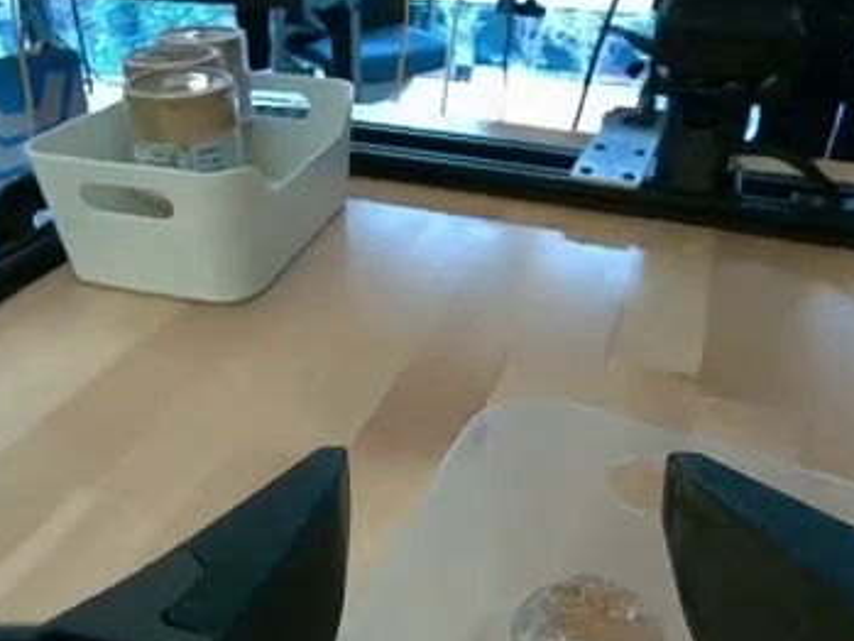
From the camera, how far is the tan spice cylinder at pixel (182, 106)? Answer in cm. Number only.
40.6
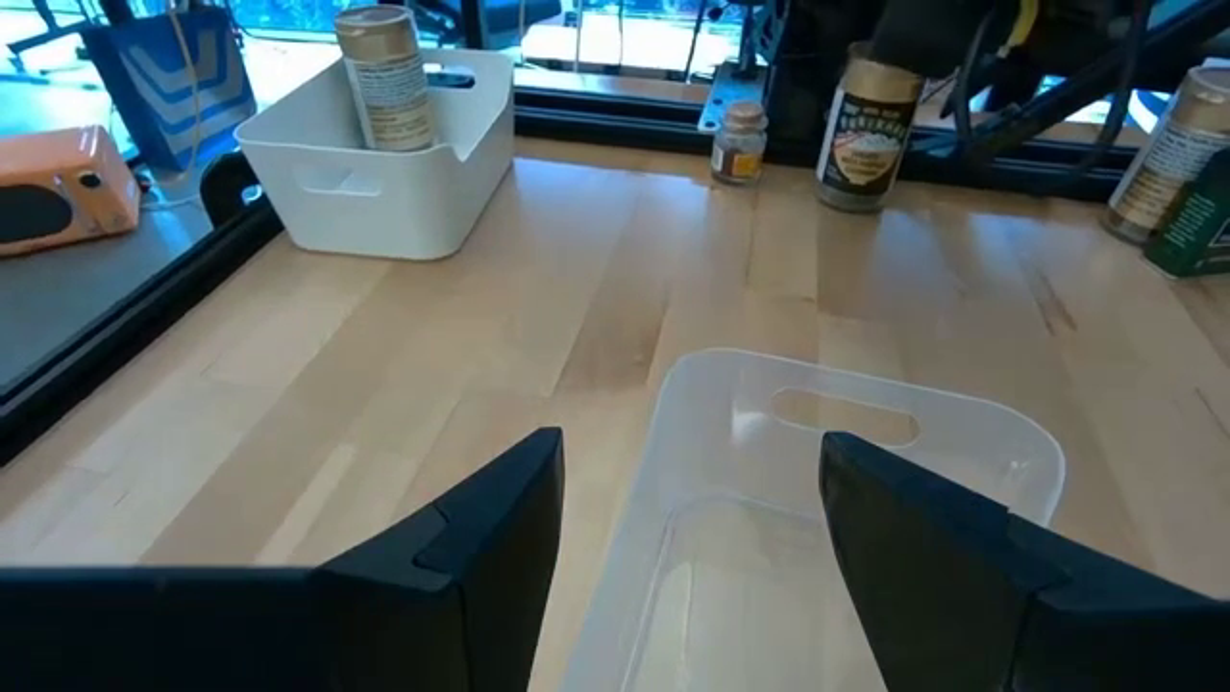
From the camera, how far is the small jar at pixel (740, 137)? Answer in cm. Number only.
48.8
